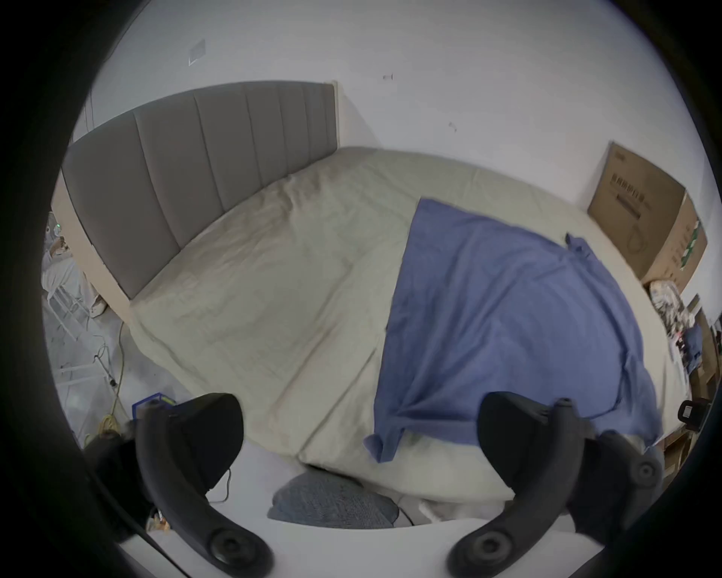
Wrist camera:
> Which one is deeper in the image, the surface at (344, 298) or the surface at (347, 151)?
The surface at (347, 151)
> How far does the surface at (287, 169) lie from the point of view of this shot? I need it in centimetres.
Approx. 65.4 centimetres
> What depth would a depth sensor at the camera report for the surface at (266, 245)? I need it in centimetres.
Approx. 35.5 centimetres
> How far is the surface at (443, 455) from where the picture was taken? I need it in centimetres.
Approx. 14.9 centimetres
